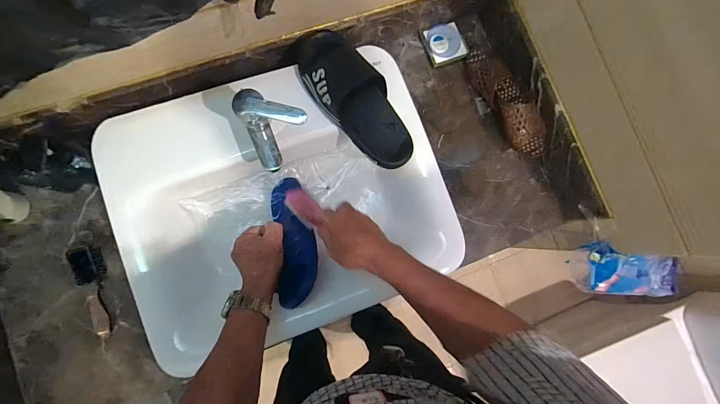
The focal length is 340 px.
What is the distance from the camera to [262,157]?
530mm

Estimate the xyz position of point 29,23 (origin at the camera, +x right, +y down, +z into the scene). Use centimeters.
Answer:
(-33.5, -18.1, 35.0)

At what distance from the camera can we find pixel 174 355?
52.2cm

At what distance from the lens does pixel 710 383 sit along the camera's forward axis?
1.043 meters

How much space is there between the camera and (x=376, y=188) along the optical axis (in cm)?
68.2

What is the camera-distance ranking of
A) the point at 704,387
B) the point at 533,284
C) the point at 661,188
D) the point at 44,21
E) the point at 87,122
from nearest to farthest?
the point at 44,21 → the point at 661,188 → the point at 87,122 → the point at 704,387 → the point at 533,284

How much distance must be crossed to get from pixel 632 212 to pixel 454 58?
46.1cm

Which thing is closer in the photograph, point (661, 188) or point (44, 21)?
point (44, 21)

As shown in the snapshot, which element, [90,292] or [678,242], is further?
[90,292]

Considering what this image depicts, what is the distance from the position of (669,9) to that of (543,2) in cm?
27.9

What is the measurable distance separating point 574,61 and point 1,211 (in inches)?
41.96

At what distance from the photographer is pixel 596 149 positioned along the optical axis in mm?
678

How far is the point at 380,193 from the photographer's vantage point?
2.232ft

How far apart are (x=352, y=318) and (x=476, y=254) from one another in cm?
70.8

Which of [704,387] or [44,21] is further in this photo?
[704,387]

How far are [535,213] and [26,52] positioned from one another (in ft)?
2.820

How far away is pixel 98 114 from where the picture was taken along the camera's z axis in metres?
0.600

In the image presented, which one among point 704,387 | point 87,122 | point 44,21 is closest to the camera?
point 44,21

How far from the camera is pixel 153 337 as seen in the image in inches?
20.80

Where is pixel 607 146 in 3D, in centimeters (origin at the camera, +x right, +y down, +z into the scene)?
(46.1, -10.3, 64.3)

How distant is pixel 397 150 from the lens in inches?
23.90

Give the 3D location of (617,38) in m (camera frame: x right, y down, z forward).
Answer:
(0.388, -0.247, 0.520)

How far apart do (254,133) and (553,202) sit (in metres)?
0.639
